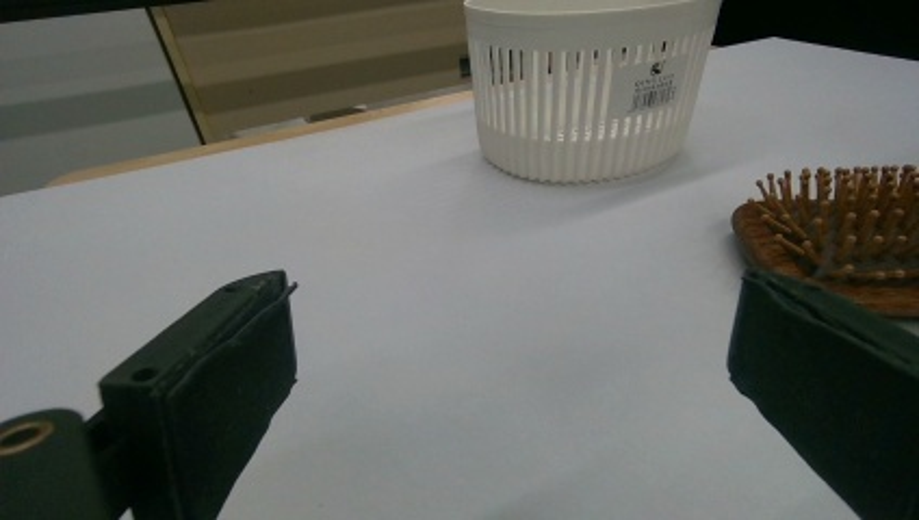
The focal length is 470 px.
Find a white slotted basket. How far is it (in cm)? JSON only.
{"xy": [588, 66], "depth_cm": 25.2}
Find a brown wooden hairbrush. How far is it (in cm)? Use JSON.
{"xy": [829, 232], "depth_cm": 20.3}
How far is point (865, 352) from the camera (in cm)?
6.4
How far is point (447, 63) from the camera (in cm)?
149.4
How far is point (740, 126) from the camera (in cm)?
36.4
